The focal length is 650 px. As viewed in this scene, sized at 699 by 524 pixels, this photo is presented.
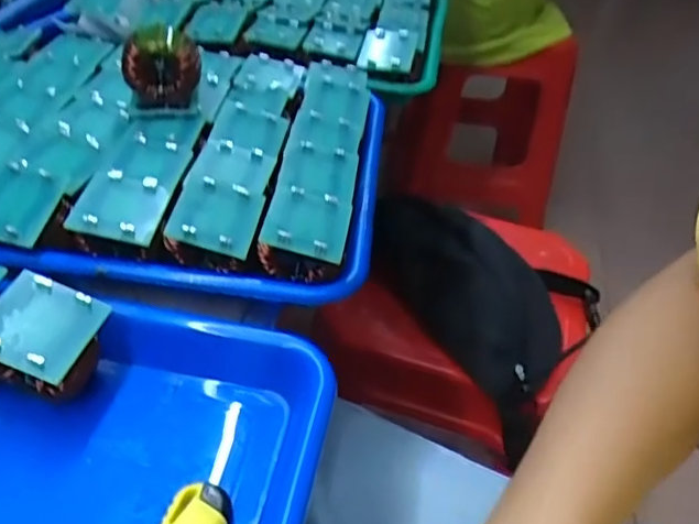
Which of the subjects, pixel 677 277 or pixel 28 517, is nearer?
pixel 28 517

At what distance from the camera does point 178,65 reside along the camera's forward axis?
1.404 ft

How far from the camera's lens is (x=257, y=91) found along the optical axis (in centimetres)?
49.1

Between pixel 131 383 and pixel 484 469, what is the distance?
266 millimetres

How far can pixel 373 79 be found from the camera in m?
0.558

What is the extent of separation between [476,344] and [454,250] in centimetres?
10.8

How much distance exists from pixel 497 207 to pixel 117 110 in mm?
1571

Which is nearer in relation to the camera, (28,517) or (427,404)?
(28,517)

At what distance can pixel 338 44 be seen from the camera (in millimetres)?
586

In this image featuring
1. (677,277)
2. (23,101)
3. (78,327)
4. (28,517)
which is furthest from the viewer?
(23,101)

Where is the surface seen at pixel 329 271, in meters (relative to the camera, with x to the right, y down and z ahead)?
(-0.011, 0.005, 0.360)

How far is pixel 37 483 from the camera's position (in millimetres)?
280

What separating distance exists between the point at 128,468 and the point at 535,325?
49.0cm

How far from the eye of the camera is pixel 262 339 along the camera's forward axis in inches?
12.48

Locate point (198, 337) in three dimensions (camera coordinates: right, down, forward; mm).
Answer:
(-75, 37, 322)

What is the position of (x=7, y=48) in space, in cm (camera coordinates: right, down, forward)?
(-26.3, -16.3, 49.5)

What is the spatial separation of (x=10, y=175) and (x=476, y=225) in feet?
1.713

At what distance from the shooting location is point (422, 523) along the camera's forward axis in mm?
415

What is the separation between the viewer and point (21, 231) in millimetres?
342

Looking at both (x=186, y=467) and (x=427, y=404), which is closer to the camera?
(x=186, y=467)

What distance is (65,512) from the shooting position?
0.272 meters

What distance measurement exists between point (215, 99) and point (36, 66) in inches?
5.17

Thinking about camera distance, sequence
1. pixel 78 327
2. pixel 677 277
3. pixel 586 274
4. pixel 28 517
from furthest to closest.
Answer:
pixel 586 274
pixel 677 277
pixel 78 327
pixel 28 517
